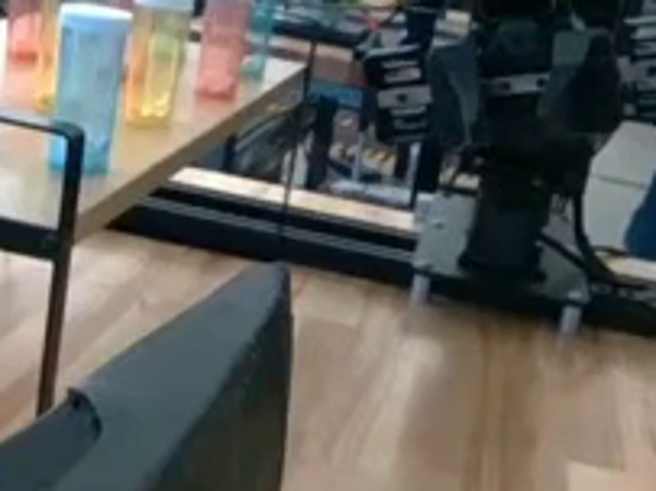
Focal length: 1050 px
### Which has the larger distance to the camera, pixel column 279, row 337 or pixel column 628, row 327?
pixel column 628, row 327

### What's the z-distance of pixel column 340, row 30 from the camera?
183.6 cm

### What's the camera's distance to pixel column 580, row 369?
65.3 cm

### For the log: distance between pixel column 580, row 369 and pixel column 366, row 331?
13.5 cm

### Pixel column 554, row 111 is how far from the camera?
60.9 cm

